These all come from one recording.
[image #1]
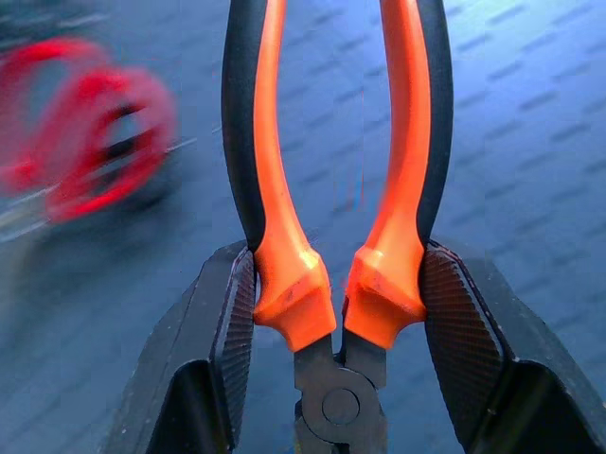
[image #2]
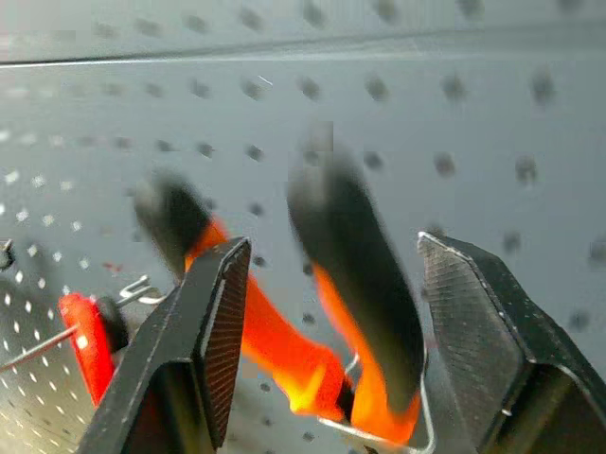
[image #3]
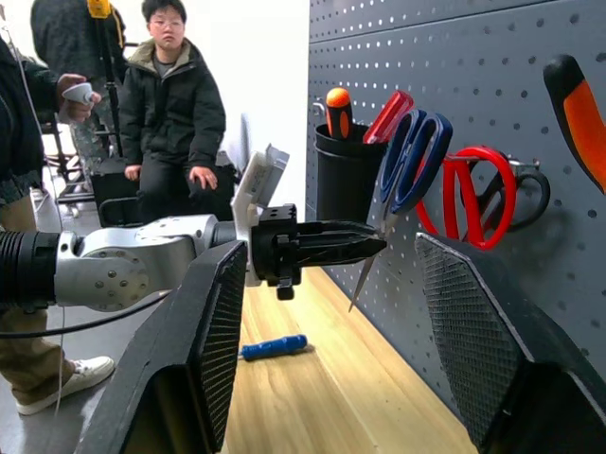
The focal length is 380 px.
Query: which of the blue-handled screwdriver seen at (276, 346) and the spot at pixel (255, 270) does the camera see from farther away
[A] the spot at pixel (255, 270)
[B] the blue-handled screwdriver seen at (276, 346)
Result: [B] the blue-handled screwdriver seen at (276, 346)
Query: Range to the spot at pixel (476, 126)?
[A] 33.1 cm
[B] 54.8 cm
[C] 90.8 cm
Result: [A] 33.1 cm
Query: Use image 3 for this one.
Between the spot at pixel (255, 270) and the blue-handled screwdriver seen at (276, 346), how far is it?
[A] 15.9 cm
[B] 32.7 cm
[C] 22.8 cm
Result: [C] 22.8 cm
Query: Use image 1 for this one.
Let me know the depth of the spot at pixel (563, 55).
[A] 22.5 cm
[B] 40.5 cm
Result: [A] 22.5 cm
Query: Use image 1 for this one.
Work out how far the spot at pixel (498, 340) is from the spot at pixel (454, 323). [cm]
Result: 1.2 cm
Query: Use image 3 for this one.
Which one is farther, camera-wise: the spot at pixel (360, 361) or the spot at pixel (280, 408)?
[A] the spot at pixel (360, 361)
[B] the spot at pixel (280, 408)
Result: [A] the spot at pixel (360, 361)
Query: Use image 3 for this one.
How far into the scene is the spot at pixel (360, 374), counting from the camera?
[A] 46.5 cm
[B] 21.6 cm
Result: [A] 46.5 cm
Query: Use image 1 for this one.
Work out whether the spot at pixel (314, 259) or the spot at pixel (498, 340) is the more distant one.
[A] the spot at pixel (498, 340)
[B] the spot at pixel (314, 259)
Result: [B] the spot at pixel (314, 259)
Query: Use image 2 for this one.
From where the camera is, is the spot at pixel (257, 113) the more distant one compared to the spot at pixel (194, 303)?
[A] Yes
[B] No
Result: [A] Yes
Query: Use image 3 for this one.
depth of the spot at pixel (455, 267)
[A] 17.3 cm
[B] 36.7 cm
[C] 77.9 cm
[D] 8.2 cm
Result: [D] 8.2 cm
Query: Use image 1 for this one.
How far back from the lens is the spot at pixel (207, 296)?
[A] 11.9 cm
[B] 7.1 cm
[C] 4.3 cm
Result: [B] 7.1 cm
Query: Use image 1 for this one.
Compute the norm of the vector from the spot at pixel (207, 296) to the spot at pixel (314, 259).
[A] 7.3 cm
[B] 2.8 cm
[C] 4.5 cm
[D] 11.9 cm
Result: [B] 2.8 cm
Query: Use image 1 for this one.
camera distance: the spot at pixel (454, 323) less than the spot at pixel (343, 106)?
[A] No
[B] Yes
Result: [B] Yes
